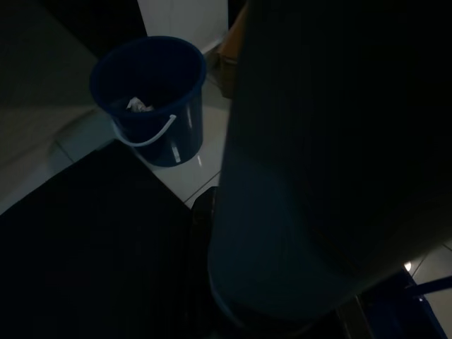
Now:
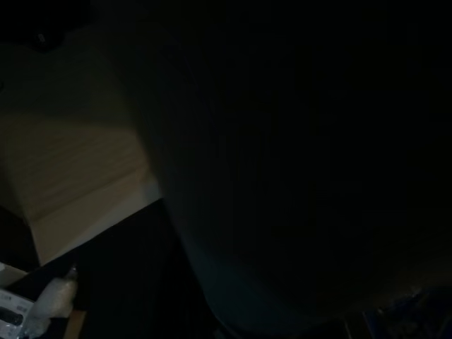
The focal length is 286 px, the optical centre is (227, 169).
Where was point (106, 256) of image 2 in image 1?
[5, 237]
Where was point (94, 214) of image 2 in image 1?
out of view
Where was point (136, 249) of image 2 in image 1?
[39, 224]
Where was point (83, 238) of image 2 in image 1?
out of view
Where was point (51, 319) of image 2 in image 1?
out of view
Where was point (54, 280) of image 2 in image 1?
out of view
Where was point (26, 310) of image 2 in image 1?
out of view
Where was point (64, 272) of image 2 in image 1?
out of view
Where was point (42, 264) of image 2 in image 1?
out of view
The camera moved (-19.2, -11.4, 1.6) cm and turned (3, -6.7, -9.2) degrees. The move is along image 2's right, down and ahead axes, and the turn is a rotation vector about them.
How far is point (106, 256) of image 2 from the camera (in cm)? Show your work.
Same point in image 1: (5, 237)
Lens distortion: small
With the camera's turn undone = (5, 237) rotated by (-3, 6.7, 9.2) degrees = (44, 215)
Shift in x = 44 - 106 = -62 px
Pixels from centre = 44 - 227 = -183 px
Depth = (focal length × move right - pixels from centre × move ahead) / shift = (286 × (-19.2) - (-183) × 1.6) / (-62) = (-5491.2 - (-292.8)) / (-62) = -5198.4 / (-62) = 83.8 cm
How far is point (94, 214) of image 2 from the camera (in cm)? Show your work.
Same point in image 1: out of view, so can't triangulate
Depth ≈ 90.0 cm
